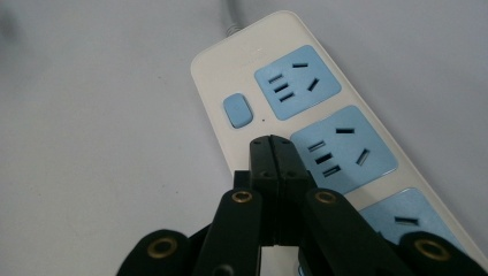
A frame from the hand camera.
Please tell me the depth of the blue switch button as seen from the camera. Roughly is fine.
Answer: 13 centimetres.
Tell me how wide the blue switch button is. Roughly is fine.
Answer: 1 centimetre.
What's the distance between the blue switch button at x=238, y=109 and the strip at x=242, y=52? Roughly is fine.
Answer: 4 centimetres.
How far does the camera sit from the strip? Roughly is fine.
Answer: 14 centimetres.
